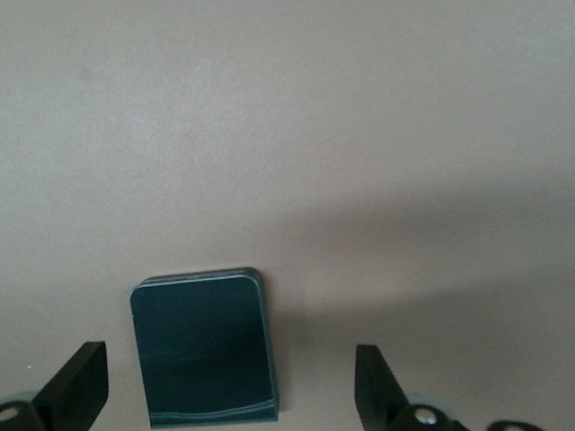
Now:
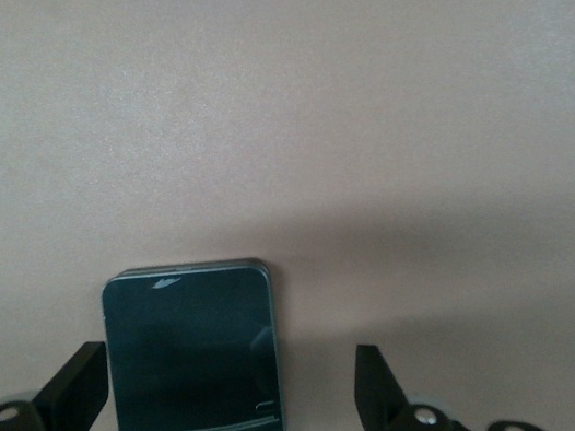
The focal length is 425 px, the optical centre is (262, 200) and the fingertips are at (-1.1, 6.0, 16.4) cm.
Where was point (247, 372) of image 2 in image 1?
[245, 365]
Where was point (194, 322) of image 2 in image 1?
[202, 320]
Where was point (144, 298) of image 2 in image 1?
[163, 301]
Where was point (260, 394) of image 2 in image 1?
[257, 383]
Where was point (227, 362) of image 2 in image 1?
[229, 354]
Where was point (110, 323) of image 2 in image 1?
[137, 320]
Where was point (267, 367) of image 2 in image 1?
[260, 360]
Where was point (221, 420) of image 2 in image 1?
[226, 404]
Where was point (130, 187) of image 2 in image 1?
[150, 211]
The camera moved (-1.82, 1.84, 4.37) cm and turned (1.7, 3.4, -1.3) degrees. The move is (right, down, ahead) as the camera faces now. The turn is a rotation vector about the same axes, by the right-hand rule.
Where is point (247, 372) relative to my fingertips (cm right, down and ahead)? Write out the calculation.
In image 1: (245, 365)
Lens distortion: small
Without the rotation = (245, 365) rotated by (-1.7, -3.4, 1.3) degrees = (215, 380)
Shift in x = 215 - 247 = -32 px
Pixels from centre = 215 - 262 = -47 px
Depth = (focal length * move right - pixels from centre * move ahead) / shift = (425 * (-1.82) - (-47) * 4.37) / (-32) = (-773.5 - (-205.39)) / (-32) = -568.11 / (-32) = 17.8 cm
Right of the camera = (x - centre x) * depth / focal length = (247 - 262) * 17.8 / 425 = -0.6 cm
Down from the camera = (y - centre y) * depth / focal length = (372 - 200) * 17.8 / 425 = 7.2 cm
From the fingertips = (right, down, depth) - fingertips = (-0.6, 7.2, 17.8) - (-1.1, 6.0, 16.4) = (0.5, 1.2, 1.4) cm
Would closing now pinch that exact spot? maybe
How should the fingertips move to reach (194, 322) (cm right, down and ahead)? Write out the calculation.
In image 1: (202, 320)
Lens distortion: small
Without the rotation = (202, 320) rotated by (-1.7, -3.4, 1.3) degrees = (172, 333)
Shift in x = 172 - 194 = -22 px
Pixels from centre = 172 - 262 = -90 px
Depth = (focal length * move right - pixels from centre * move ahead) / shift = (425 * (-1.82) - (-90) * 4.37) / (-22) = (-773.5 - (-393.3)) / (-22) = -380.2 / (-22) = 17.3 cm
Right of the camera = (x - centre x) * depth / focal length = (194 - 262) * 17.3 / 425 = -2.8 cm
Down from the camera = (y - centre y) * depth / focal length = (322 - 200) * 17.3 / 425 = 5.0 cm
From the fingertips = (right, down, depth) - fingertips = (-2.8, 5.0, 17.3) - (-1.1, 6.0, 16.4) = (-1.7, -1.0, 0.9) cm
Would closing now pinch that exact spot? maybe
